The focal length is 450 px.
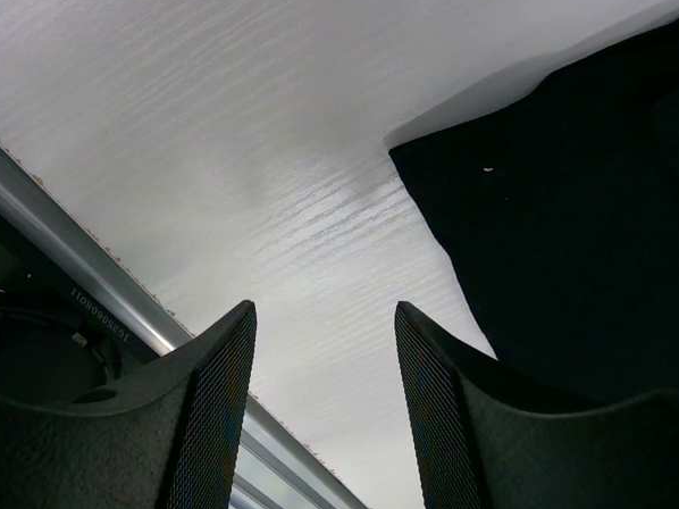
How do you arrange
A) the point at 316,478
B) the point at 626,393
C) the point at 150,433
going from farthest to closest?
the point at 316,478 → the point at 626,393 → the point at 150,433

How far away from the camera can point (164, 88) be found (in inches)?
5.71

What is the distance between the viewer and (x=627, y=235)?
0.18m

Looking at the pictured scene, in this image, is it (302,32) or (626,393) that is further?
(626,393)

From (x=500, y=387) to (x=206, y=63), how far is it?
12.7 centimetres

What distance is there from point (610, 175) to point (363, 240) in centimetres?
9.6

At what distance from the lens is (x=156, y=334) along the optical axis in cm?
20.2

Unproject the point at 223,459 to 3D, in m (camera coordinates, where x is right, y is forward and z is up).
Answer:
(-0.028, 0.106, -0.050)

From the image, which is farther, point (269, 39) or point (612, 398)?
point (612, 398)

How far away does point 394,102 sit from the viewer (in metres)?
0.15

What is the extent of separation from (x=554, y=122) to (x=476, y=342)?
0.11m

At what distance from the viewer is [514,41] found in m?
0.14

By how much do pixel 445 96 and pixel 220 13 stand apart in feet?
0.25

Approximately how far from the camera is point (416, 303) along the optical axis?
0.666ft

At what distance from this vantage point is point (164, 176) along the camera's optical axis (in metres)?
0.16

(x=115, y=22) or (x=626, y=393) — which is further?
(x=626, y=393)

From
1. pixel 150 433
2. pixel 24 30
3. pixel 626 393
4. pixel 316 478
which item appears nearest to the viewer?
pixel 150 433

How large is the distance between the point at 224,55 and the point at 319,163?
4.7cm

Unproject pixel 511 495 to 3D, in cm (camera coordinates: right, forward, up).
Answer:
(2.5, 6.4, -3.5)

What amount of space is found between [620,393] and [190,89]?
26.2cm

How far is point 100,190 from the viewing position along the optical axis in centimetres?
16.3

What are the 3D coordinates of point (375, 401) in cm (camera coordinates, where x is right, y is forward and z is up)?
(1.9, 24.0, -8.0)

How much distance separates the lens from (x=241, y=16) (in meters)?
0.14
